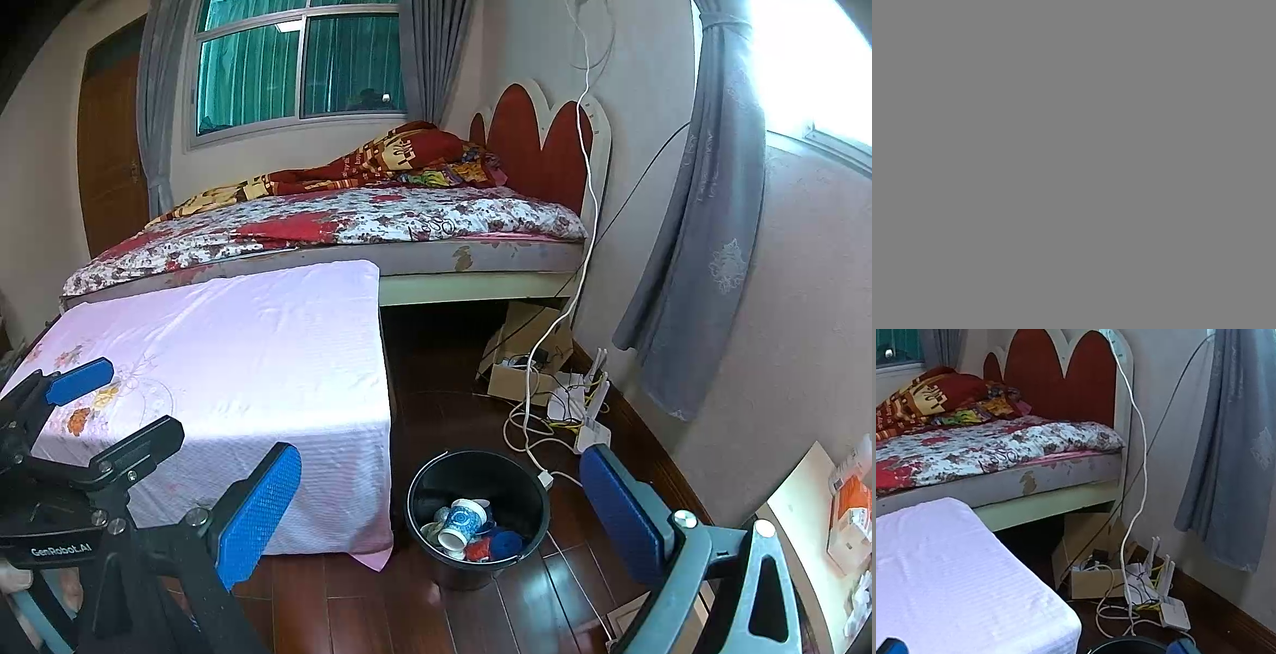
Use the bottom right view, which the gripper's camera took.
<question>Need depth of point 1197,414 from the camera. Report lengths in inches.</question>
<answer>39.3in.</answer>
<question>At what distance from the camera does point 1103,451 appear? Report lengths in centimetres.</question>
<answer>117.6cm.</answer>
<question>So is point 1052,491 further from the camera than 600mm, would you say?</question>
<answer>Yep.</answer>
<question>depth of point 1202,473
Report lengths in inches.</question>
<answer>33.4in.</answer>
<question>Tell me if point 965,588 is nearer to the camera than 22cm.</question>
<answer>Nope.</answer>
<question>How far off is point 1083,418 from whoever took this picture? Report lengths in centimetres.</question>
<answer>137.8cm.</answer>
